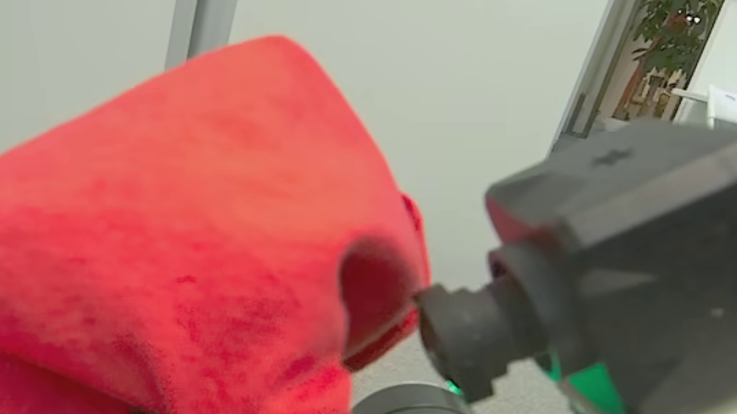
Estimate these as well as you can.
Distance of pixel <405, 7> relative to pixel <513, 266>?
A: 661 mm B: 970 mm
B: 970 mm
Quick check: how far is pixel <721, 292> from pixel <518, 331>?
24 mm
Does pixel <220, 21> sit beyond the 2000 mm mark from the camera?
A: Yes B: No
B: No
